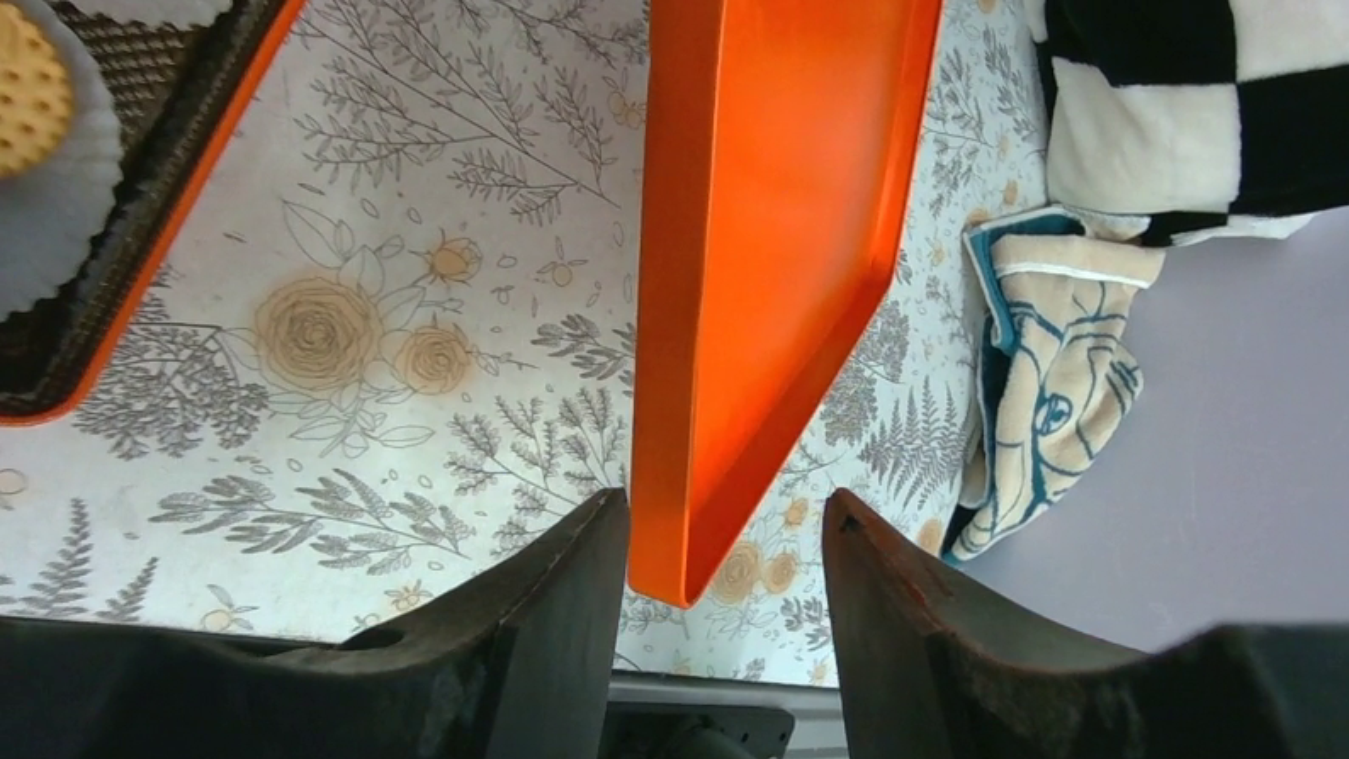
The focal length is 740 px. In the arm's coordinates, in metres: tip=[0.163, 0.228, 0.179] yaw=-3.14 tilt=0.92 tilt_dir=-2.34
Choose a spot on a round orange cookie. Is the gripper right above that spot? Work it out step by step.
Round orange cookie: at (38, 97)
Going straight down, the gripper lands at: (675, 486)
Gap right in the image ≈ -0.088 m
Gap up in the image ≈ 0.087 m
Image right, in the arm's axes = (cos(yaw), sin(yaw)) = (cos(-3.14), sin(-3.14)) = (-1.000, -0.002)
Image up, in the arm's axes = (-sin(yaw), cos(yaw)) = (0.002, -1.000)
Move = gap right × image right + gap up × image up = -0.088 × (-1.000, -0.002) + 0.087 × (0.002, -1.000) = (0.088, -0.087) m
Goal = tip + move = (0.163, 0.228) + (0.088, -0.087) = (0.251, 0.141) m
Distance to move = √(0.088² + (-0.087)²) = 0.124 m
Lined up (within 0.02 m)? 0.124 ≥ 0.02, so no
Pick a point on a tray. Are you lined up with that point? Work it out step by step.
Tray: at (182, 75)
Going straight down, the gripper lands at: (675, 486)
Gap right in the image ≈ -0.057 m
Gap up in the image ≈ 0.096 m
Image right, in the arm's axes = (cos(yaw), sin(yaw)) = (cos(-3.14), sin(-3.14)) = (-1.000, -0.002)
Image up, in the arm's axes = (-sin(yaw), cos(yaw)) = (0.002, -1.000)
Move = gap right × image right + gap up × image up = -0.057 × (-1.000, -0.002) + 0.096 × (0.002, -1.000) = (0.057, -0.096) m
Goal = tip + move = (0.163, 0.228) + (0.057, -0.096) = (0.220, 0.132) m
Distance to move = √(0.057² + (-0.096)²) = 0.112 m
Lined up (within 0.02 m)? 0.112 ≥ 0.02, so no
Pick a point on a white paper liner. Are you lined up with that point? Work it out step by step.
White paper liner: at (56, 199)
Going straight down, the gripper lands at: (675, 486)
Gap right in the image ≈ -0.089 m
Gap up in the image ≈ 0.063 m
Image right, in the arm's axes = (cos(yaw), sin(yaw)) = (cos(-3.14), sin(-3.14)) = (-1.000, -0.002)
Image up, in the arm's axes = (-sin(yaw), cos(yaw)) = (0.002, -1.000)
Move = gap right × image right + gap up × image up = -0.089 × (-1.000, -0.002) + 0.063 × (0.002, -1.000) = (0.089, -0.063) m
Goal = tip + move = (0.163, 0.228) + (0.089, -0.063) = (0.252, 0.165) m
Distance to move = √(0.089² + (-0.063)²) = 0.109 m
Lined up (within 0.02 m)? 0.109 ≥ 0.02, so no
